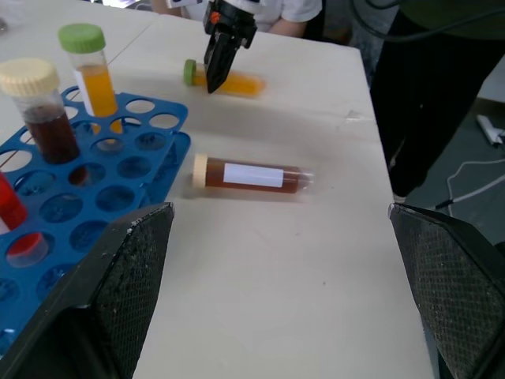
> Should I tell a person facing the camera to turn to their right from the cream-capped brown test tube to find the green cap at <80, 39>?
Yes.
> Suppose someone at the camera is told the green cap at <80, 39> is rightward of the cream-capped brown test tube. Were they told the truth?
No.
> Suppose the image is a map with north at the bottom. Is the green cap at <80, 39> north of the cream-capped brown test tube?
No.
